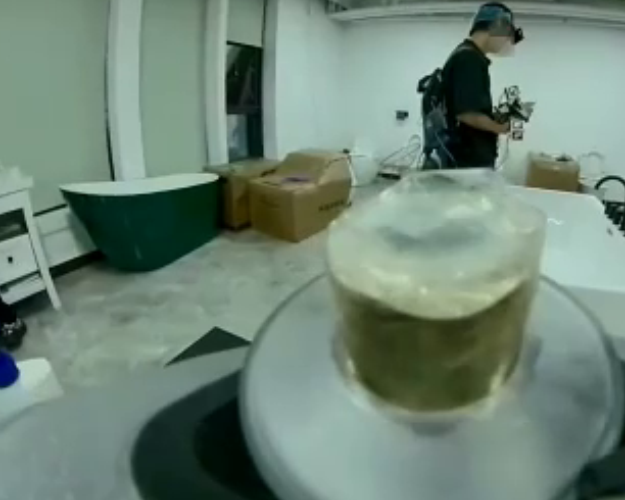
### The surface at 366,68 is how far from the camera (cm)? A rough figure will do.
413

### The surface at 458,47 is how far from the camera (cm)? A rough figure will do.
116

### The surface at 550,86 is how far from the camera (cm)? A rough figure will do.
269

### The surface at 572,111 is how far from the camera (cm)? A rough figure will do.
264

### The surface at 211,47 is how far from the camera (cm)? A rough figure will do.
282

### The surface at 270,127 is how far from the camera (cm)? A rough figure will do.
375

